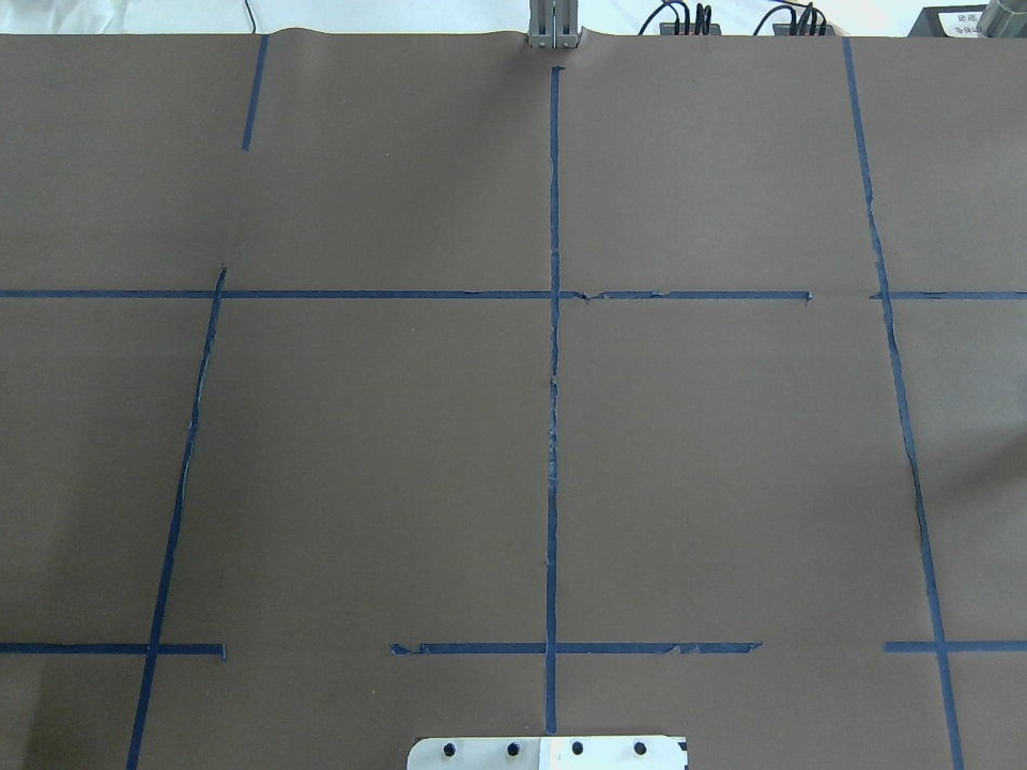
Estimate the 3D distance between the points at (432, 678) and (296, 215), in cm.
57.6
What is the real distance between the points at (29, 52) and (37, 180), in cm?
22.4
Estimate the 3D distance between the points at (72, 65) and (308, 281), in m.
0.49
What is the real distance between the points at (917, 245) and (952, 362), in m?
0.16
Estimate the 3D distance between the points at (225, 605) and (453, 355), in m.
0.35
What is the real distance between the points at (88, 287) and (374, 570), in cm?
49.6
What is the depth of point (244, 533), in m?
0.79
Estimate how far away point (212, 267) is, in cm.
90.1
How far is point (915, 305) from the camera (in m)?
0.89
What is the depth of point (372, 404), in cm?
85.0
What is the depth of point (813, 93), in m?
1.01
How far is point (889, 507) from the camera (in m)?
0.81
